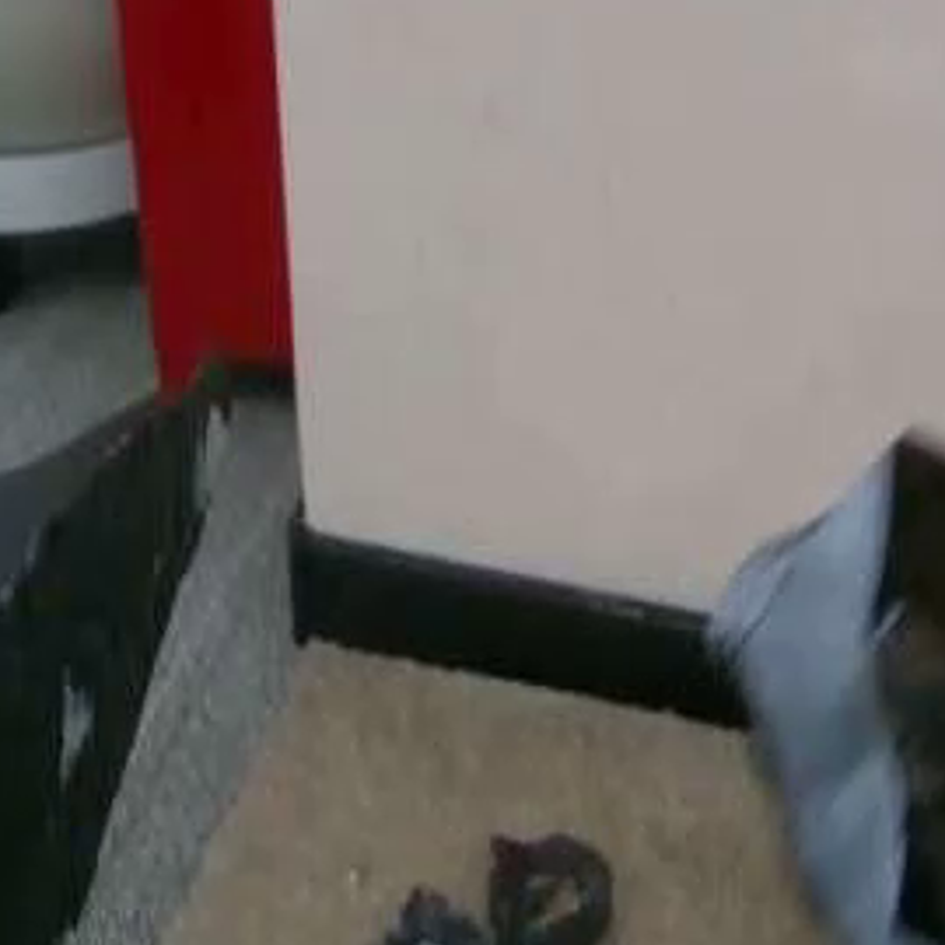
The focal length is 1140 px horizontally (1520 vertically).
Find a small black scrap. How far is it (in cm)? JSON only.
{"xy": [554, 880], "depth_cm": 55.8}
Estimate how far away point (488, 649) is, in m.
0.65
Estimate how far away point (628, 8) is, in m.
0.50
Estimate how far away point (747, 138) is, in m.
0.51
